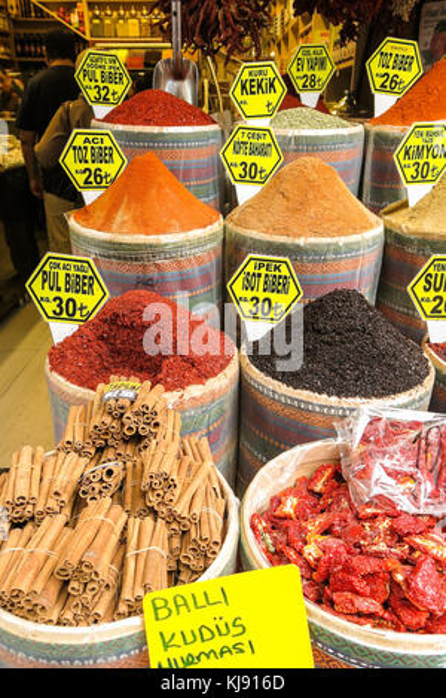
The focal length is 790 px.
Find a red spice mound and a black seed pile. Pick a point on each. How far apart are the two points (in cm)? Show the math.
Red spice mound: pixel (128, 346), depth ≈ 181.7 cm
Black seed pile: pixel (348, 351), depth ≈ 182.2 cm
Difference in the image plane ≈ 50.5 cm
Depth difference = 182.2 − 181.7 = 0.5 cm
Total distance = √(difference in the image plane² + depth difference²) = √(50.5² + 0.5²) = 50.5 cm
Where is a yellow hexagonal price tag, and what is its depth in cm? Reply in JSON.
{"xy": [67, 288], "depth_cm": 188.6}
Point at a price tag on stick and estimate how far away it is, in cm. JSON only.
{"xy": [231, 623], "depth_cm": 129.4}
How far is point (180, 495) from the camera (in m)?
1.460
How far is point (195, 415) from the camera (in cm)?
174.7
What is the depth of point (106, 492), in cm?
145.8
